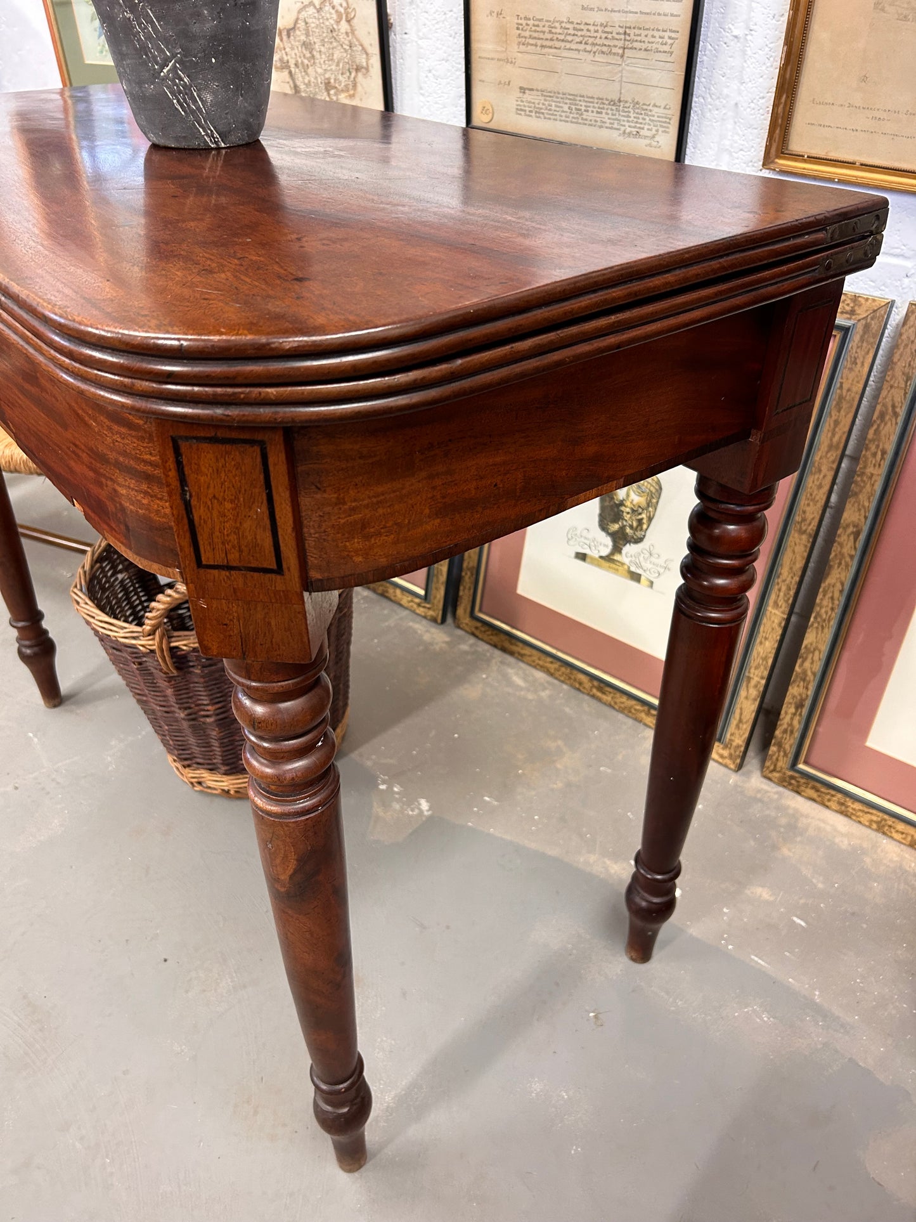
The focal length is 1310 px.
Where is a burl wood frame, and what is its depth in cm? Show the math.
Pixel: (778, 569)
Edges: (602, 701), (888, 301)
Apparent size = sqrt((888 - 602)^2 + (701 - 301)^2) = 492 px
Actual size: about 56.8 cm
Depth = focal length * actual size / apparent size = 1310 * 56.8 / 492 = 151.2 cm
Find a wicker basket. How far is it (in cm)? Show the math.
Pixel: (182, 668)
Edges: (77, 579), (338, 741)
Apparent size = sqrt((338 - 77)^2 + (741 - 579)^2) = 307 px
Actual size: about 35.5 cm
Depth = focal length * actual size / apparent size = 1310 * 35.5 / 307 = 151.5 cm
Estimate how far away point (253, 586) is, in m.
0.895
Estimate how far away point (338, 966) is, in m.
1.063
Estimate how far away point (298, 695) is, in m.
0.952
